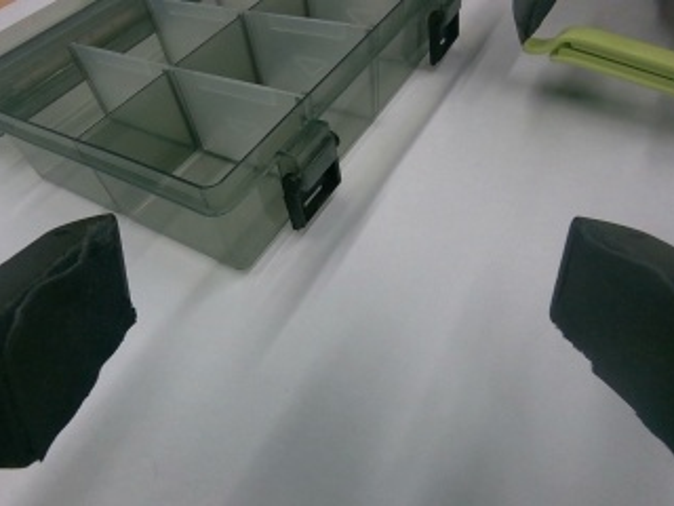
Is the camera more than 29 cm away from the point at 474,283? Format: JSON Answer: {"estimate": false}
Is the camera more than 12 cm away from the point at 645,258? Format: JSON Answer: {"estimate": false}
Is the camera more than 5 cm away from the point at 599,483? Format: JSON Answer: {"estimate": true}
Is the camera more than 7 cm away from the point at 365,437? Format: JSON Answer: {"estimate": true}
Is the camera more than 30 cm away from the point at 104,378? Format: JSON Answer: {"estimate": false}
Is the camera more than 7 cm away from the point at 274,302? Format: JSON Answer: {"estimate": true}
